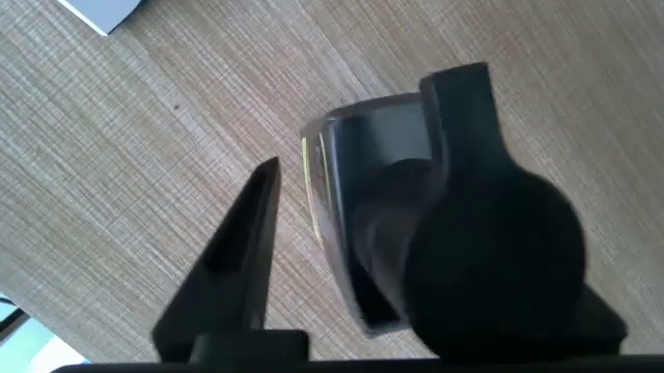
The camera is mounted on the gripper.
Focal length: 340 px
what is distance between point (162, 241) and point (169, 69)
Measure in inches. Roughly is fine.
3 inches
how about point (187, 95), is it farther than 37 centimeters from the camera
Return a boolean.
false
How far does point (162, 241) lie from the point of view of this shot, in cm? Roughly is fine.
17 centimeters
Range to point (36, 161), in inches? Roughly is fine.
6 inches
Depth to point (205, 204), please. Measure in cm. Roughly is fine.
17 centimeters
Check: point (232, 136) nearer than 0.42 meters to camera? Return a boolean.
true
